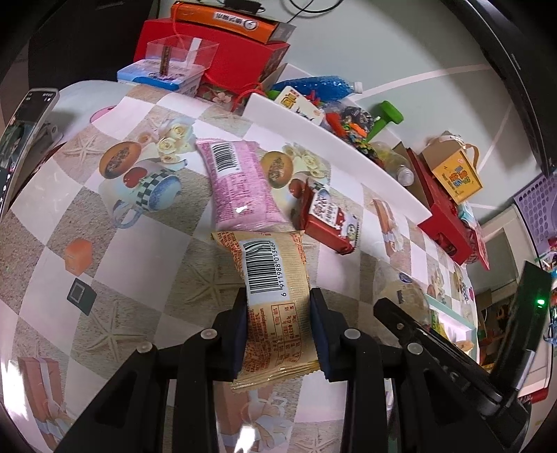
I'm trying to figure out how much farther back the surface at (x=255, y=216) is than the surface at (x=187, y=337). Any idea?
Just about 1.5 inches.

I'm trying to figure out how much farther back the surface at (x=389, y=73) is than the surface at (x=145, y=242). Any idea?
Just about 9.0 inches.

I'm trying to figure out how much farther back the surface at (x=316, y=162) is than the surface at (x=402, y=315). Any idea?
Just about 5.2 inches.

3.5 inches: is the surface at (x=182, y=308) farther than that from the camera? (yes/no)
Yes

